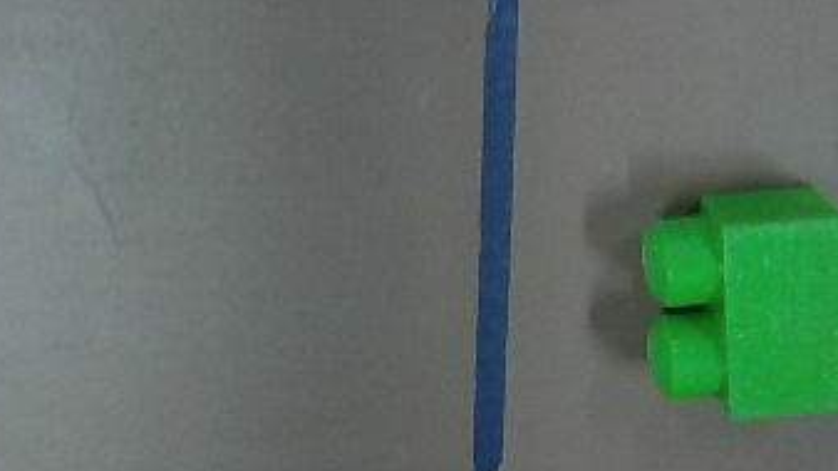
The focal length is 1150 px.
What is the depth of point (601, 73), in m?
0.360
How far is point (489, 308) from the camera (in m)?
0.378
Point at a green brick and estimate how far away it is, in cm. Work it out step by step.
Pixel: (777, 301)
Edge pixels: (743, 190), (754, 421)
Apparent size = sqrt((754 - 743)**2 + (421 - 190)**2) = 231 px
Actual size ~ 7.0 cm
Distance = focal length * actual size / apparent size = 1150 * 7.0 / 231 = 34.8 cm
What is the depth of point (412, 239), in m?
0.372
